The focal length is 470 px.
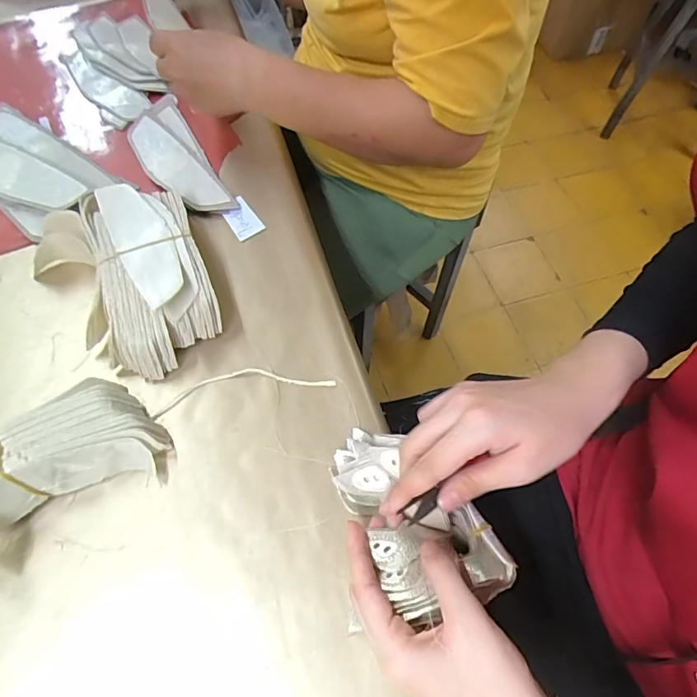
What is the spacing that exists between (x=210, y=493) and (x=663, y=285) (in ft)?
1.29

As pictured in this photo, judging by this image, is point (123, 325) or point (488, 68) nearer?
point (123, 325)

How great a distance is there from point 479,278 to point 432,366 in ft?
1.02

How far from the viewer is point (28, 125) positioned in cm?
49.6

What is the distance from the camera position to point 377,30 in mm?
482

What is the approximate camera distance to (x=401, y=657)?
25.5cm

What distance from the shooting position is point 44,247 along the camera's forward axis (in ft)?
1.36

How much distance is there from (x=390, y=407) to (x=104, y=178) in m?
0.40

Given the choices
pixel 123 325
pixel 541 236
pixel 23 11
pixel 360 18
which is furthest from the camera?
pixel 541 236

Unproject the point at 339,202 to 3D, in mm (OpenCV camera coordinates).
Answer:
(-11, -193, 627)

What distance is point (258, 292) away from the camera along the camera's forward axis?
430mm

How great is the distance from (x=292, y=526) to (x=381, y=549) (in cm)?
6.8

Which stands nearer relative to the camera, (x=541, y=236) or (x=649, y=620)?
(x=649, y=620)

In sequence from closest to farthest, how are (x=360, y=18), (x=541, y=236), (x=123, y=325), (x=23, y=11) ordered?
(x=123, y=325)
(x=360, y=18)
(x=23, y=11)
(x=541, y=236)

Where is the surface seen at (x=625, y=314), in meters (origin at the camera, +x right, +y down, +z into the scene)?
(0.221, -0.027, 0.378)

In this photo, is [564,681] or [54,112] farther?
[54,112]

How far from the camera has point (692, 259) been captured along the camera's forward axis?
388mm

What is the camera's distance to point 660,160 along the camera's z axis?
1535 mm

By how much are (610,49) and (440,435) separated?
6.904 feet

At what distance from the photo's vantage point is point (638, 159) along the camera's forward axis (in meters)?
1.55

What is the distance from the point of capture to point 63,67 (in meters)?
0.59

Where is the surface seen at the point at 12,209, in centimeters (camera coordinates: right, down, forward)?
(-32.3, -13.3, 45.6)

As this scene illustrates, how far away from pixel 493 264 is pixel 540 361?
0.32m
